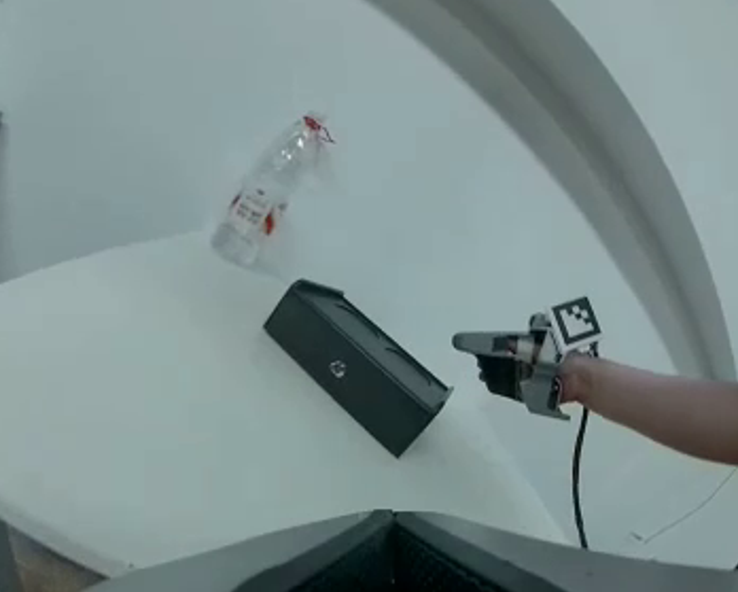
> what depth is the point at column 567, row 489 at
96.0 centimetres
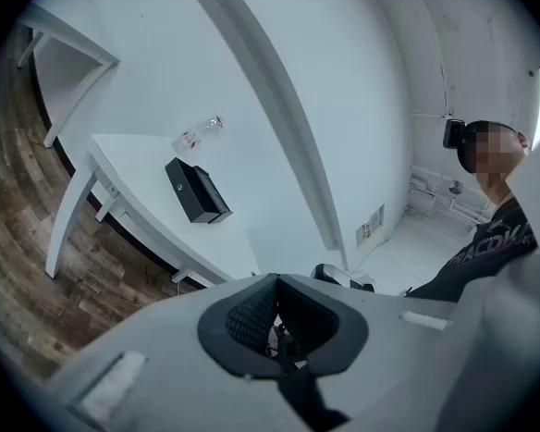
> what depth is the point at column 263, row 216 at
106.8 centimetres
